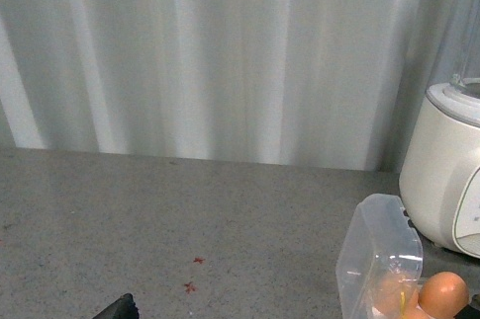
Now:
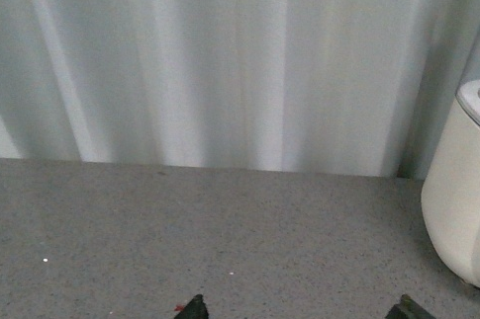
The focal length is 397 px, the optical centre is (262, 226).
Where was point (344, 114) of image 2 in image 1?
[334, 113]
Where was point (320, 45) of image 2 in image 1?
[314, 54]
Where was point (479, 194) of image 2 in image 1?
[443, 165]
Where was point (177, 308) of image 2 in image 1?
[196, 260]
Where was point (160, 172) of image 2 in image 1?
[171, 163]
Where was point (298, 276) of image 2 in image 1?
[296, 239]
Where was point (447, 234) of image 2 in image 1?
[420, 202]
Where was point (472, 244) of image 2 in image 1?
[439, 207]
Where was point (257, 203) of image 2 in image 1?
[259, 188]
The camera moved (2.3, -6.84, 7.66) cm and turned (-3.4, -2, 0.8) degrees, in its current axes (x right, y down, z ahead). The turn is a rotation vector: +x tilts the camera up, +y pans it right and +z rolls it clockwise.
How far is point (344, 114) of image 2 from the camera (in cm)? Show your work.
Match in image 1: (334, 113)
Lens distortion: small
Corrected for the turn = (334, 113) rotated by (3.4, 2, -0.8) degrees = (348, 85)
Parallax in y = 85 - 114 = -29 px
Pixels from centre = 85 - 226 = -141 px
Depth = (focal length * move down - pixels from centre * move ahead) / parallax = (397 * (-6.84) - (-141) * 7.66) / (-29) = (-2715.48 - (-1080.06)) / (-29) = -1635.42 / (-29) = 56.4 cm
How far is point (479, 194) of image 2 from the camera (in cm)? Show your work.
Match in image 1: (443, 165)
Lens distortion: small
Corrected for the turn = (443, 165) rotated by (3.4, 2, -0.8) degrees = (461, 137)
Parallax in y = 137 - 194 = -57 px
Pixels from centre = 137 - 226 = -89 px
Depth = (focal length * move down - pixels from centre * move ahead) / parallax = (397 * (-6.84) - (-89) * 7.66) / (-57) = (-2715.48 - (-681.74)) / (-57) = -2033.74 / (-57) = 35.7 cm
